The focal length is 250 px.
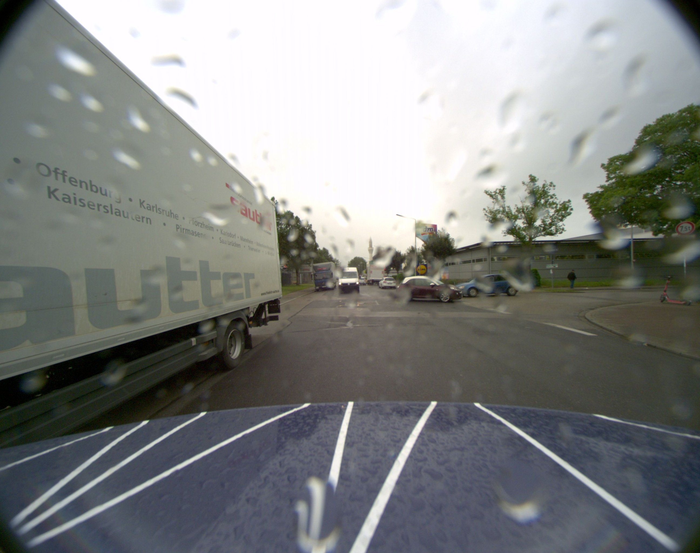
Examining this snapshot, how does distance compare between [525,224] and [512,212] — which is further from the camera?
[512,212]

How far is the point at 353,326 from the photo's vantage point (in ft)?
27.6

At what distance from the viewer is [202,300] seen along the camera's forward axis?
11.6 ft

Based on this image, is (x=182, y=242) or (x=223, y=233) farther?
(x=223, y=233)

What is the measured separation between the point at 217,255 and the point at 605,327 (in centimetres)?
1055

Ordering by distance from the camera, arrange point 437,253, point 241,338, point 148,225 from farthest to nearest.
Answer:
point 437,253
point 241,338
point 148,225

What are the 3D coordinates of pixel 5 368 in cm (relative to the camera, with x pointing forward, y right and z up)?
(150, -211, -55)

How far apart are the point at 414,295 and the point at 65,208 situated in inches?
532

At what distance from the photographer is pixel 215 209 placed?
399 centimetres

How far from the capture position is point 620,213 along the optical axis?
12.1 metres

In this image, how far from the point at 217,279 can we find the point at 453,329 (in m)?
6.53

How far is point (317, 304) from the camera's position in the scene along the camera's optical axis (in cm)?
1524

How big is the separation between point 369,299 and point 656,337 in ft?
41.8

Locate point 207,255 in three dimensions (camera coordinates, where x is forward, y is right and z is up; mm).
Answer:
(3639, -2124, 345)

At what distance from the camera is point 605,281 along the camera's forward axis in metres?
24.0

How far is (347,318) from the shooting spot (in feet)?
32.7

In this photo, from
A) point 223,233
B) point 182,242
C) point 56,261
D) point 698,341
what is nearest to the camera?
point 56,261

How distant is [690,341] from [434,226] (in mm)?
28319

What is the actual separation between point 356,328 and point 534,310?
8.09 metres

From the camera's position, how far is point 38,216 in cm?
171

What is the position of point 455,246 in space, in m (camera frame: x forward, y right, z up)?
(27.87, 11.80, 3.68)

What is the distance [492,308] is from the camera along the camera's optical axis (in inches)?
452

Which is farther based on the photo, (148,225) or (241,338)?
(241,338)
